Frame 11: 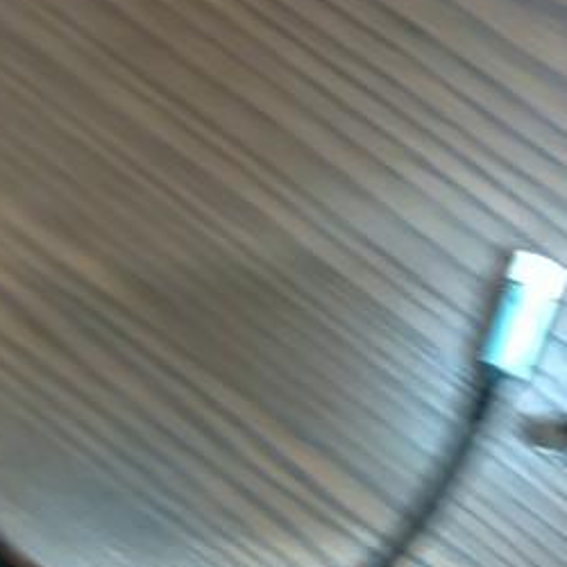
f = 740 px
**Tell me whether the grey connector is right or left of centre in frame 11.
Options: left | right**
right

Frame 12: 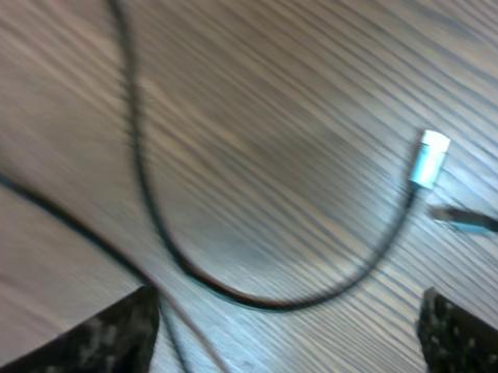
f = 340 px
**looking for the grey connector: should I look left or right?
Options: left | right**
right

